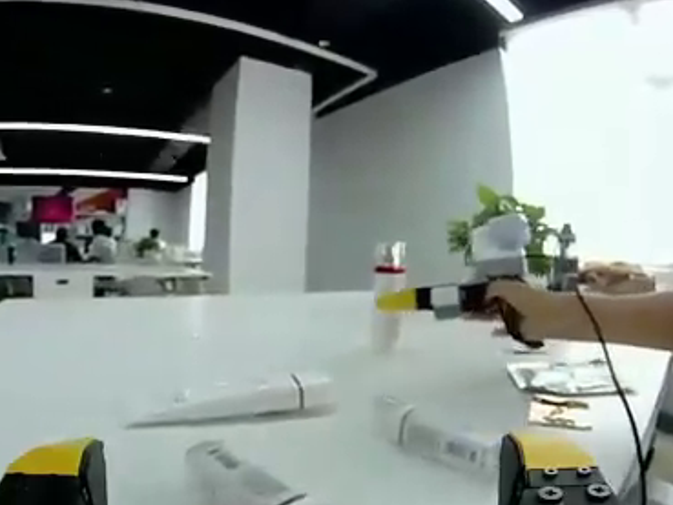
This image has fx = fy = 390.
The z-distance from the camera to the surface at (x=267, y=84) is three hundred thirteen centimetres.
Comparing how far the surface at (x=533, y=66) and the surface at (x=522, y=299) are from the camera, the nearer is the surface at (x=522, y=299).
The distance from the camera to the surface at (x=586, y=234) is two hundred four centimetres.
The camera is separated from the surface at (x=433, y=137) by two hundred eighty-nine centimetres.
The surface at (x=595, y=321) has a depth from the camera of thirty-six centimetres.
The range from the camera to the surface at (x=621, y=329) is thirty-five centimetres.
